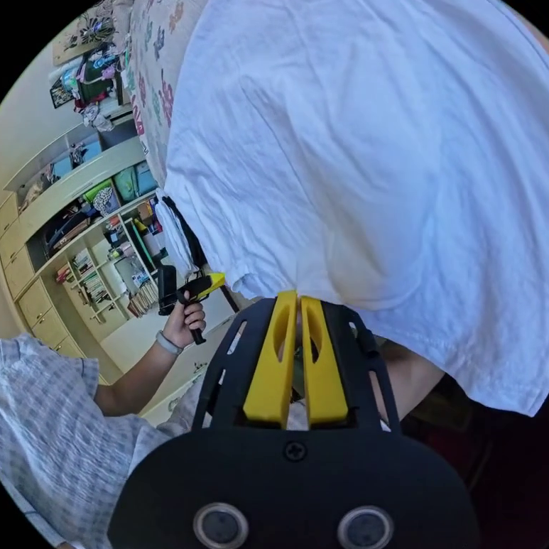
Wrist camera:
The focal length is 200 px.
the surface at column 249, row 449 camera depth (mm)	40
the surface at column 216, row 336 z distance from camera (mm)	2672
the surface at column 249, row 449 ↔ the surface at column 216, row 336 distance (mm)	2871
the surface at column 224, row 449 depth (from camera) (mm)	40
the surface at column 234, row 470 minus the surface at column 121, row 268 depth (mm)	-2072
